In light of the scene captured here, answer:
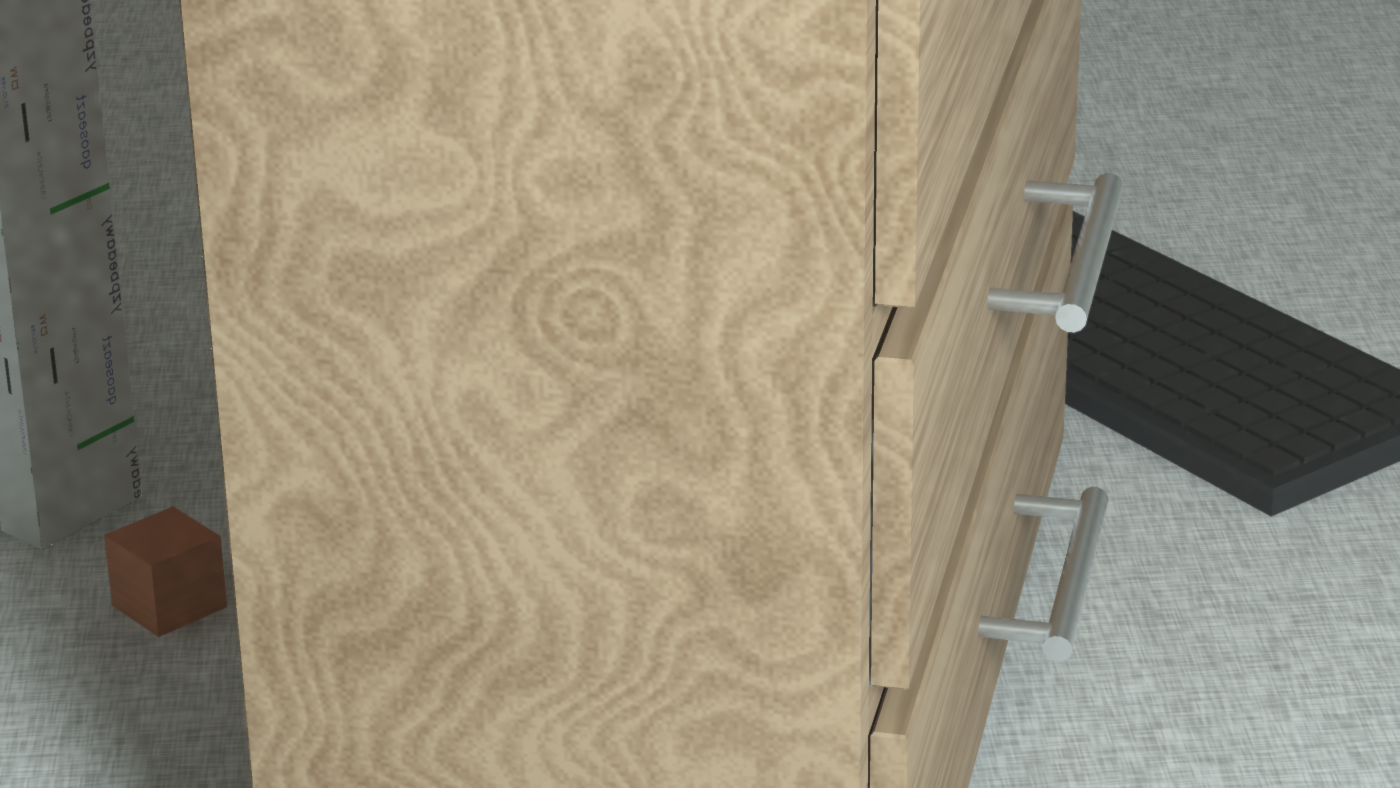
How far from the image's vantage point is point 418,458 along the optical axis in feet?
3.417

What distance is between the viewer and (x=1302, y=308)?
164.0cm

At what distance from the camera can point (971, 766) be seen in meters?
1.258

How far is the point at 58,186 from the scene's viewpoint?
1397 millimetres

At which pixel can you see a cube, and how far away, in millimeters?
(165,571), 1377 millimeters

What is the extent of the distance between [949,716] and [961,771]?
5.7cm

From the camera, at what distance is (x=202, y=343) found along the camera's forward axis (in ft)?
5.328

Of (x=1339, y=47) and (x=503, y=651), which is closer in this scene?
(x=503, y=651)

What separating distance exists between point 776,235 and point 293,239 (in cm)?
14.9

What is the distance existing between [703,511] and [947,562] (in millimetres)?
136

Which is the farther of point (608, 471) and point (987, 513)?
point (987, 513)

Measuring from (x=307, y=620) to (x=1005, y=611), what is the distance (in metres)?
0.348

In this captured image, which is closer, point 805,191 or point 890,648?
point 805,191

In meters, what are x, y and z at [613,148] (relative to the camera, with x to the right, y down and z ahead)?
(-0.025, -0.071, 0.977)

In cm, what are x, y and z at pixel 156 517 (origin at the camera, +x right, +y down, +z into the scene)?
(-22.7, 5.2, 140.5)

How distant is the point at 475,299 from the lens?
1.011 meters

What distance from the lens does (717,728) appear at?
1.063 metres

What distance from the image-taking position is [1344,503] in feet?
4.824
